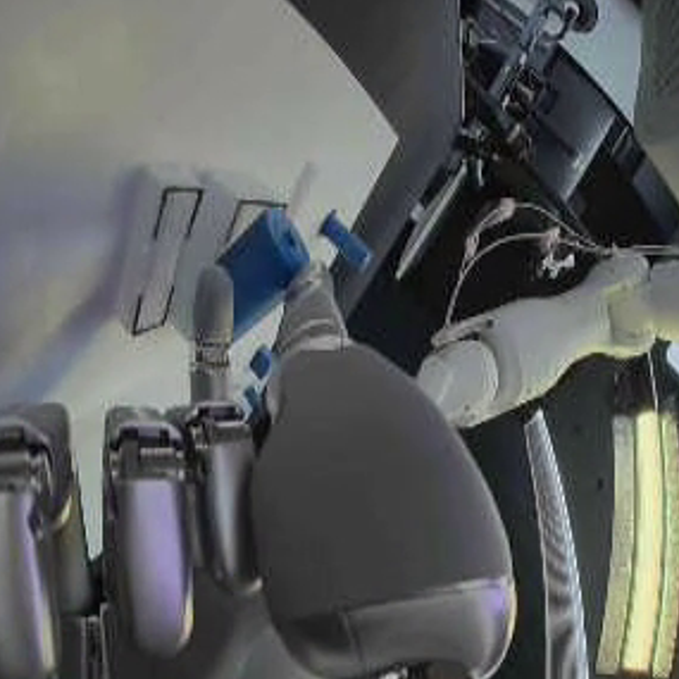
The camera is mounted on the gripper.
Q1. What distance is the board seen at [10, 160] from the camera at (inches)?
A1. 1.9 inches.

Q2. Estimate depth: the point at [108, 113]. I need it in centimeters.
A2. 6.8 centimeters.

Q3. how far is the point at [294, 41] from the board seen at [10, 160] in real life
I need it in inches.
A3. 4.5 inches.

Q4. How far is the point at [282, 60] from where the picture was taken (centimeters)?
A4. 11.9 centimeters.

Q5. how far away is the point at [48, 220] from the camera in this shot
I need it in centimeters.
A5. 6.6 centimeters.

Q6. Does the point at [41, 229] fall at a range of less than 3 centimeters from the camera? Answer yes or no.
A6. No.

